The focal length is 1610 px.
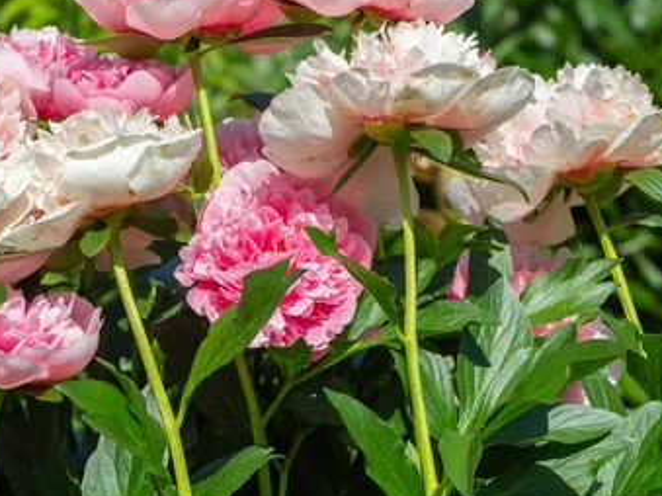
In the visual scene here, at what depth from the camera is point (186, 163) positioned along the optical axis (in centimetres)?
95

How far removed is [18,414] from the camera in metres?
1.12

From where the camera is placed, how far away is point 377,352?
115cm

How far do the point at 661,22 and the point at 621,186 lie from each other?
5.71 ft

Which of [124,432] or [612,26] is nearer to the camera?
[124,432]

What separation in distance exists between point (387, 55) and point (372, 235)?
5.2 inches

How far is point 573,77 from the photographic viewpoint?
1110mm

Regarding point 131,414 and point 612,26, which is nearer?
point 131,414

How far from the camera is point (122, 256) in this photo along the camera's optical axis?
105 cm

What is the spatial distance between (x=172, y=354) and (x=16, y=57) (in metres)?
0.22

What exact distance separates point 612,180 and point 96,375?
1.29 ft

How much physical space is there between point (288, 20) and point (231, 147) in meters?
0.12

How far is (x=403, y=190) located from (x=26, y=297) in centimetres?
27

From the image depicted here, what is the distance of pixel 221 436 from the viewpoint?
1150mm

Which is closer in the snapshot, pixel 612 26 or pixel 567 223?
pixel 567 223

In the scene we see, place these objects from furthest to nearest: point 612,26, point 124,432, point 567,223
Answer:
point 612,26 > point 567,223 > point 124,432

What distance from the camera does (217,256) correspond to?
983mm

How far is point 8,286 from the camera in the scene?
3.30 ft

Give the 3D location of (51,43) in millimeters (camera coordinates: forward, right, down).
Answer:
(1127, -197, -144)

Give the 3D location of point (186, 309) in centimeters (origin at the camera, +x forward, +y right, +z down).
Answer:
(112, -10, 4)

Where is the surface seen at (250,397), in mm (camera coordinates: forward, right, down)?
(1036, -51, 96)

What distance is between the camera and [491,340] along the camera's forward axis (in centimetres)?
104

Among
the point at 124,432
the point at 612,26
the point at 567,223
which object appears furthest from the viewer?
the point at 612,26
